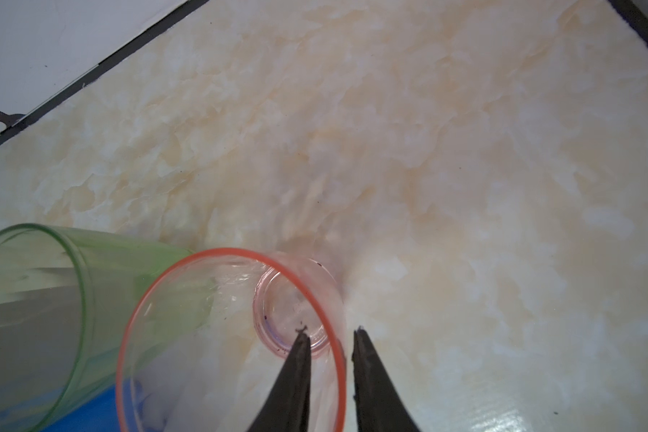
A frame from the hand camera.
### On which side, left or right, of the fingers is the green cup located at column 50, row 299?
left

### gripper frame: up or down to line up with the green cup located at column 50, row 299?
down

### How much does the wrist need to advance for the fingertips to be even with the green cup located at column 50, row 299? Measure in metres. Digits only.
0.044

